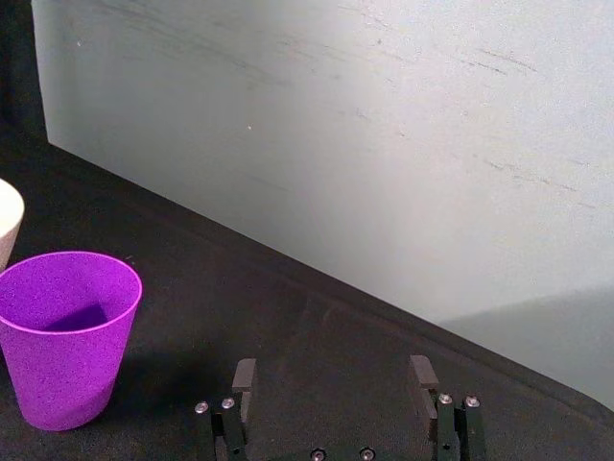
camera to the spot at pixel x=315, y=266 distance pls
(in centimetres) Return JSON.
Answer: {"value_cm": 78.5}
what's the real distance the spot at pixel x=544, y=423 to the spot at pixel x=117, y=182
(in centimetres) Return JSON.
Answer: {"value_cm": 51.7}
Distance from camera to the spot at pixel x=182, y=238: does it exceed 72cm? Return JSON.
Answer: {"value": false}
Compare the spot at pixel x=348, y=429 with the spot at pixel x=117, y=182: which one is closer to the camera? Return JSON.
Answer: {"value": "spot at pixel x=348, y=429"}
